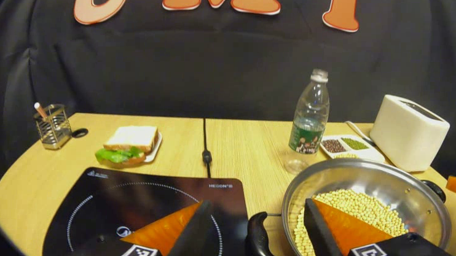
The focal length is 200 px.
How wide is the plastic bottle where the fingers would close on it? Approximately 61mm
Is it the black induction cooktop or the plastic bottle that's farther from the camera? The plastic bottle
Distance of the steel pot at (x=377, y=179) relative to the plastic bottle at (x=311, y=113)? Approximately 188mm
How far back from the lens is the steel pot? Approximately 290mm
